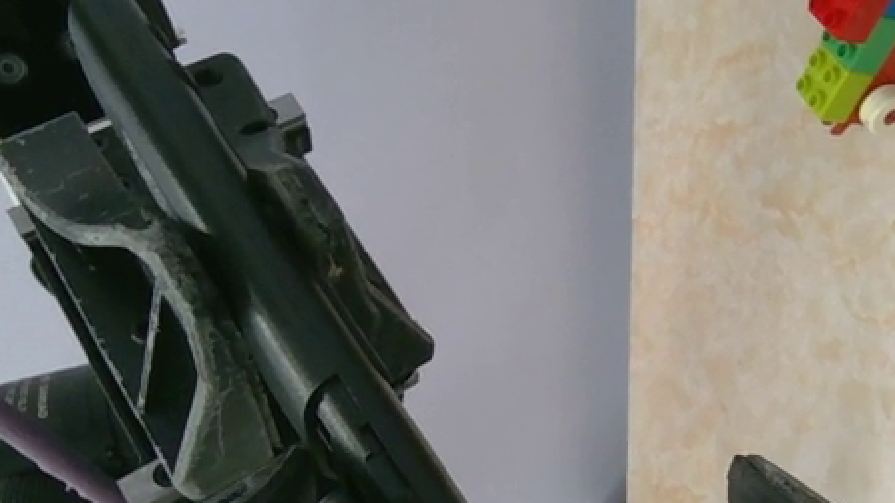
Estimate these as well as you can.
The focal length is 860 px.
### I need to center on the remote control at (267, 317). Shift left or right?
Left.

